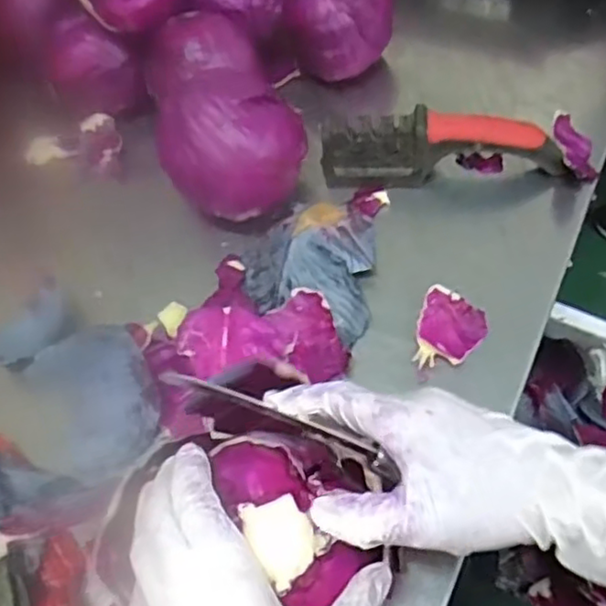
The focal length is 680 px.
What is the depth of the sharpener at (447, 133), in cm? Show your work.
Opposite edges: (320, 160), (556, 144)
Actual size ≈ 20.2 cm
Size in the image = √((556 - 320)² + (160 - 144)²) = 237 px
Depth = focal length · actual size / size in the image = 680 · 20.2 / 237 = 58.0 cm
